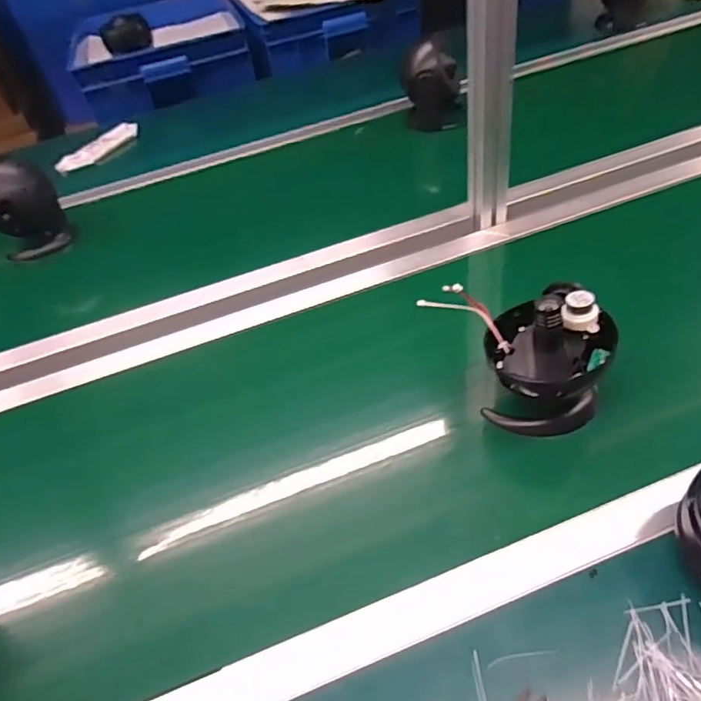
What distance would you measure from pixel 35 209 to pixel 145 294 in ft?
0.836

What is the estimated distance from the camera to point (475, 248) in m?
0.824

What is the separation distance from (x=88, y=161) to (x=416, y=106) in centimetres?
70.2

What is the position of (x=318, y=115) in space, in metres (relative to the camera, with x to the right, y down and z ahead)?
(-0.076, -0.612, 1.575)

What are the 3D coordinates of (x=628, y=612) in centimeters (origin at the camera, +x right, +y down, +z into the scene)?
(20.7, 19.5, 37.1)

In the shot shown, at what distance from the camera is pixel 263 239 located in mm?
1262

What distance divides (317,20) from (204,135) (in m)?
0.400

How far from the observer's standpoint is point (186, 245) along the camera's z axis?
119.2cm

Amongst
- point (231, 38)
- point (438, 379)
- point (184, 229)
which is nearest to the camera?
point (438, 379)

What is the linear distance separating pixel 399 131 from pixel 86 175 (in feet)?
2.264

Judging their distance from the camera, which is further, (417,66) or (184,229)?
(184,229)

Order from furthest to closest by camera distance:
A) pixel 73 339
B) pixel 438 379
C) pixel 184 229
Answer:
pixel 184 229 > pixel 438 379 > pixel 73 339

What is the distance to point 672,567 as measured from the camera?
1.267ft

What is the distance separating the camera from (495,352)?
515 mm

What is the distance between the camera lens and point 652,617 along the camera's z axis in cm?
36.5

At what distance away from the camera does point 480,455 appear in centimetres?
99.9

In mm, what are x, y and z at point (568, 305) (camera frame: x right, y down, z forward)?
(199, -37, 495)

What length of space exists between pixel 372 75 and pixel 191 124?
0.500 meters

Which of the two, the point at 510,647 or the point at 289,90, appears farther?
the point at 289,90

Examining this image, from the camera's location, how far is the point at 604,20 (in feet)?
4.583

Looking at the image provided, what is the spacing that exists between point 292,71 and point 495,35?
0.990 metres

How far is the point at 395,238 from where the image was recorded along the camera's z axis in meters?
0.878

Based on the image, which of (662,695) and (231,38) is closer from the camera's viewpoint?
(662,695)
